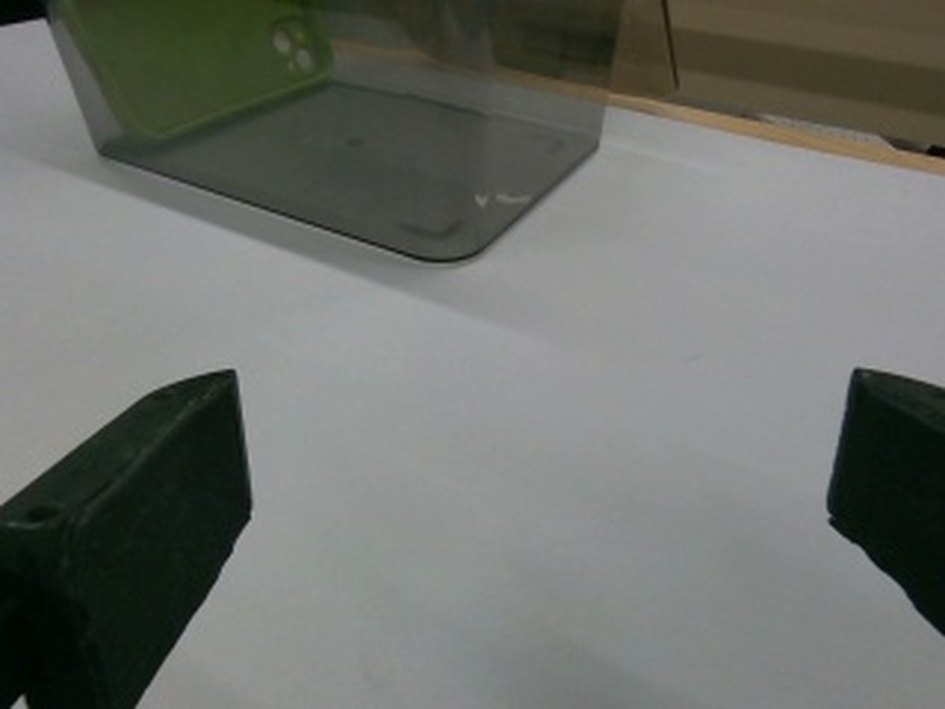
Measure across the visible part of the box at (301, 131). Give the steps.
Real size ~ 25.4 cm
Endpoints: (90, 131), (600, 131)
Size in pixels = 600 - 90 = 510 px
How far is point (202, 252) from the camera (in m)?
0.257
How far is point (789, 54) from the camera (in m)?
1.225
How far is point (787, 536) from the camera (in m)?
0.161
